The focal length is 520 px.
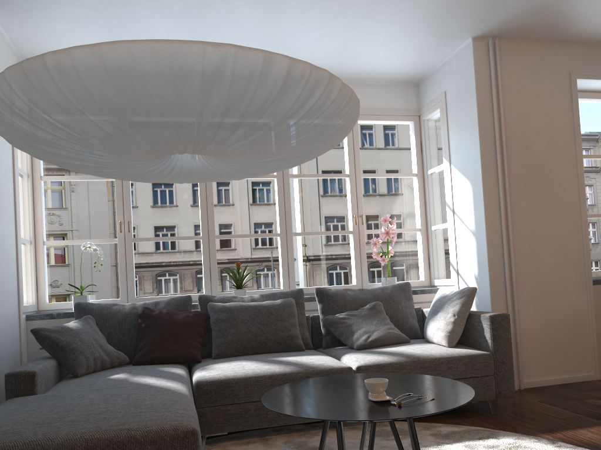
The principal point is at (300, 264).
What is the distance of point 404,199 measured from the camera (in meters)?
53.6

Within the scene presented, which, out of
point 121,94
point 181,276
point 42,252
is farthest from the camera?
point 181,276

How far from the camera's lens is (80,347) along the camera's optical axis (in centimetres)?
322

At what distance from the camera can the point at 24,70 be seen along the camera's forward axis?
5.03ft

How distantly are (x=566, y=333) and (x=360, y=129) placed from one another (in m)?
52.8

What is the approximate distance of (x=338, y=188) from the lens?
55027 millimetres

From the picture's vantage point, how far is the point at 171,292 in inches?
2314

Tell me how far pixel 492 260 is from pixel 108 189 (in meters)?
59.3

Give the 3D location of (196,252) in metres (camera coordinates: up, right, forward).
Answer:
(1.33, -11.83, 58.93)

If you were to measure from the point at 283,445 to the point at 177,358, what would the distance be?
978mm

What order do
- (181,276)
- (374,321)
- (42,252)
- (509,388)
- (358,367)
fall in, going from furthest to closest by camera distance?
1. (181,276)
2. (42,252)
3. (374,321)
4. (509,388)
5. (358,367)

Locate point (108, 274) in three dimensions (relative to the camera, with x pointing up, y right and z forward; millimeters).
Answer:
(-1177, -21362, 57859)

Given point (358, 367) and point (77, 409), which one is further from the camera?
point (358, 367)

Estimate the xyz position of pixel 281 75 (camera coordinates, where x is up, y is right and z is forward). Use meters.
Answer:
(0.59, -0.06, 1.62)

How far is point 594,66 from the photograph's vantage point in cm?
437

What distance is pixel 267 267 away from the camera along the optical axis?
2288 inches

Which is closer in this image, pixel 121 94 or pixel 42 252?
pixel 121 94

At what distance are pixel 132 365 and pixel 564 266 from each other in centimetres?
341

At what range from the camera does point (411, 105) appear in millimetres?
5013

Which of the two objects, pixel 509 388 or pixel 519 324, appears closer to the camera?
pixel 509 388

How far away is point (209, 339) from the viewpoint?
3.76 metres

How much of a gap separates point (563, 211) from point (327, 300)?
207cm

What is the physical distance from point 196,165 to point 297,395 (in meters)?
1.09
